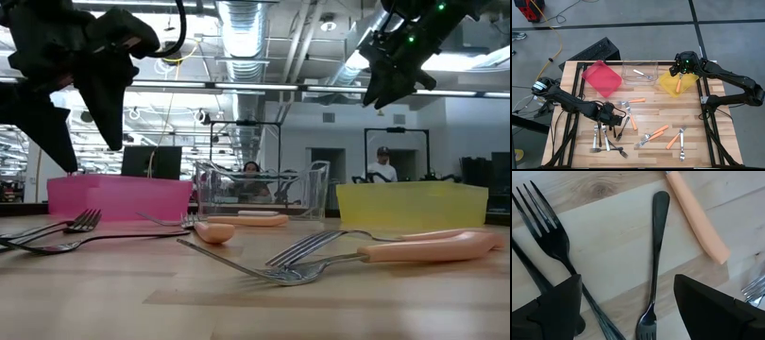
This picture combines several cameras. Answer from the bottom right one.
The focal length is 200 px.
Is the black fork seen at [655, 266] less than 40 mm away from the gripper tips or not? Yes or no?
No

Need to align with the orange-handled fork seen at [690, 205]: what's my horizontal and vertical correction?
Before approaching the orange-handled fork seen at [690, 205], the arm must first move 66 mm to the right and 31 mm up.

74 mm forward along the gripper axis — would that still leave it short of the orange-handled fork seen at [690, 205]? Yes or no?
Yes

